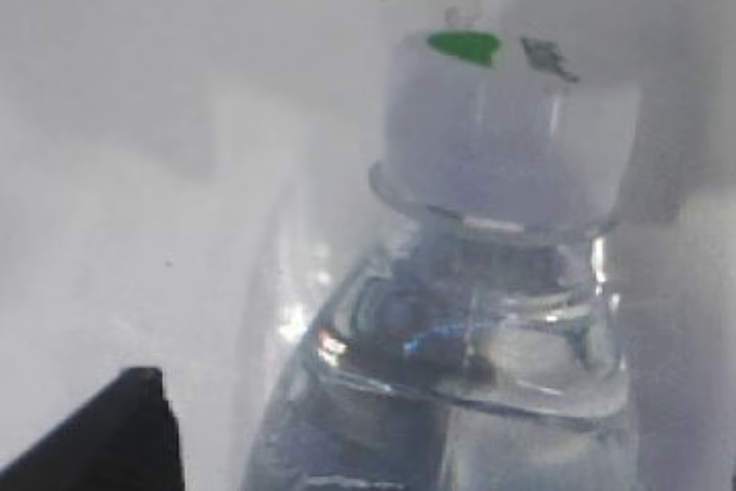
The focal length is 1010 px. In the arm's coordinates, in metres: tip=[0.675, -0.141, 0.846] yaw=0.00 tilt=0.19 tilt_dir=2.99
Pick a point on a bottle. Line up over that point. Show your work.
Bottle: at (496, 440)
Going straight down, the gripper lands at: (493, 254)
Error right in the picture: about 0.003 m
Error up in the picture: about -0.026 m
Picture right, in the arm's axes = (cos(yaw), sin(yaw)) = (cos(0.00), sin(0.00)) = (1.000, 0.000)
Picture up, in the arm's axes = (-sin(yaw), cos(yaw)) = (0.000, 1.000)
Move = error right * picture right + error up * picture up = 0.003 * (1.000, 0.000) + (-0.026) * (0.000, 1.000) = (0.003, -0.026) m
Target = tip + move = (0.675, -0.141) + (0.003, -0.026) = (0.678, -0.167) m
Length of the move = sqrt(0.003^2 + (-0.026)^2) = 0.026 m
Lined up before moving (within 0.02 m)? 0.026 >= 0.02, so no
